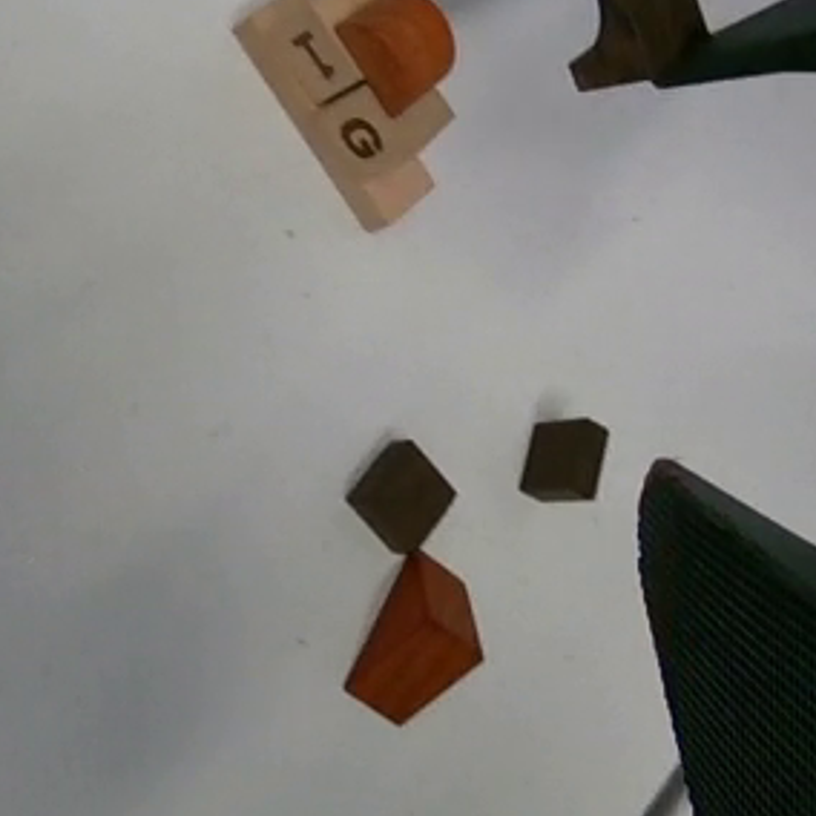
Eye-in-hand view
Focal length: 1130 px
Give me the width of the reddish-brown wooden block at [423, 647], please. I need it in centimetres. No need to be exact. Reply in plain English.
Around 4 cm, I'd say.
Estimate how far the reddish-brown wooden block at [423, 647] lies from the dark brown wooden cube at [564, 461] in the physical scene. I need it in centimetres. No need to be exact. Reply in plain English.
Roughly 10 cm in a straight line.
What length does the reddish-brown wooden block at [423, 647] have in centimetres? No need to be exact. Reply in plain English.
6 cm, roughly.
